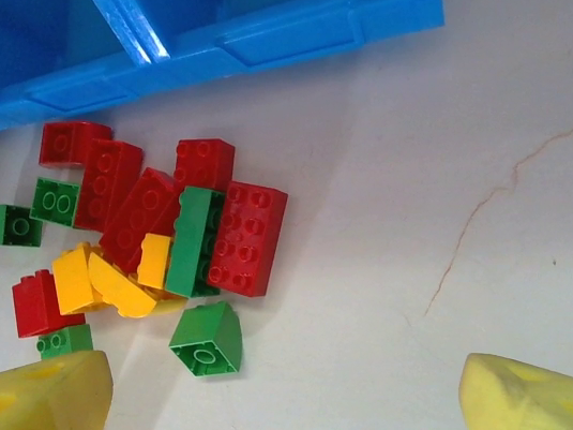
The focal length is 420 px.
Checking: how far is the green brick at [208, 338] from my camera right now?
About 0.234 m.
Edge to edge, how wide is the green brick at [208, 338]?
About 0.043 m across.
